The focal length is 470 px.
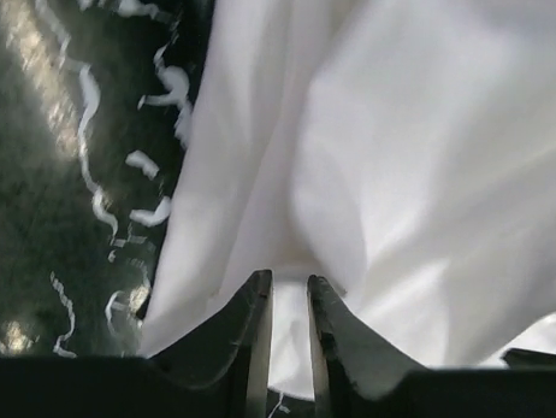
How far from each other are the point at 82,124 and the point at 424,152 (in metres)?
0.110

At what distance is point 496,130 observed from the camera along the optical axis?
16.0 cm

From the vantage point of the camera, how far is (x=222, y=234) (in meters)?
0.173

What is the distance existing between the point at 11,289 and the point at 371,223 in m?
0.135

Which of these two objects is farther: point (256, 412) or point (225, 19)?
point (225, 19)

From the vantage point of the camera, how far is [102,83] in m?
0.142

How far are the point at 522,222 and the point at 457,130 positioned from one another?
56 millimetres

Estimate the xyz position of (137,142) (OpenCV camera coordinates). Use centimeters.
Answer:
(-4.5, -2.1, 15.5)

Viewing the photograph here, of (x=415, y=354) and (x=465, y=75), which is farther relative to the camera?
(x=415, y=354)

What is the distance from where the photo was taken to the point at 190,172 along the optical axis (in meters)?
0.162

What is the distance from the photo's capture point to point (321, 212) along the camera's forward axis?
0.153m

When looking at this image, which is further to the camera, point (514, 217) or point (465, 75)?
point (514, 217)

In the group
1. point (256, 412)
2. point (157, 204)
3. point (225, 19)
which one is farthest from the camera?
point (157, 204)

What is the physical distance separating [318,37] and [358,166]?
41mm

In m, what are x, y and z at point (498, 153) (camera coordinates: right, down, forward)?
(0.079, -0.020, 0.165)

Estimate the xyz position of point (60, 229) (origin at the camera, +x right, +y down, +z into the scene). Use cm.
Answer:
(-7.6, 0.7, 16.7)

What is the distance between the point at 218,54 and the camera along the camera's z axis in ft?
0.465

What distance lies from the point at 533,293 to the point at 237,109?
0.148 metres

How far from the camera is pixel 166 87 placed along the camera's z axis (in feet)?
0.482

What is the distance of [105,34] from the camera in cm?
13.4

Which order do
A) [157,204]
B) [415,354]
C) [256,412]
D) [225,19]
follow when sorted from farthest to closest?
1. [415,354]
2. [157,204]
3. [225,19]
4. [256,412]

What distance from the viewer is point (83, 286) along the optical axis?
0.601 feet

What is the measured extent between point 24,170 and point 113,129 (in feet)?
0.102
